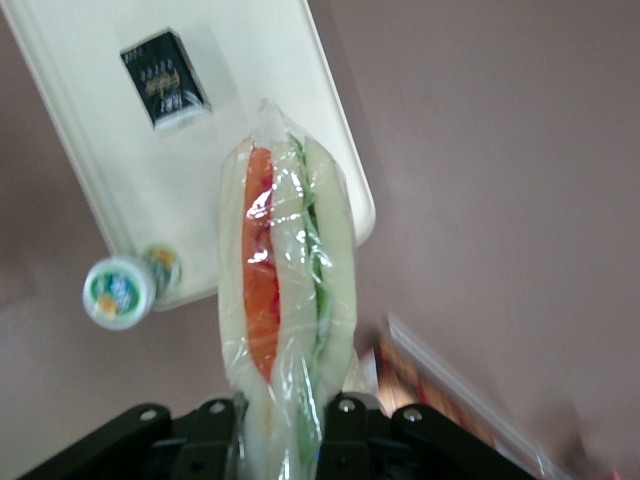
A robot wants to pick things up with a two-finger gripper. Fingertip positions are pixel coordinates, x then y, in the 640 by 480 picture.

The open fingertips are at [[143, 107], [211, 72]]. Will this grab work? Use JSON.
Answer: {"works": true}

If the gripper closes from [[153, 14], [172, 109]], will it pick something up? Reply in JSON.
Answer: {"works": false, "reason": "finger_hits_object"}

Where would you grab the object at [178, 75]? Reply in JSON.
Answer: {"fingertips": [[134, 101], [216, 72]]}

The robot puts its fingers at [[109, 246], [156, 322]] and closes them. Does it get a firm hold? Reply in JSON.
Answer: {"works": true}

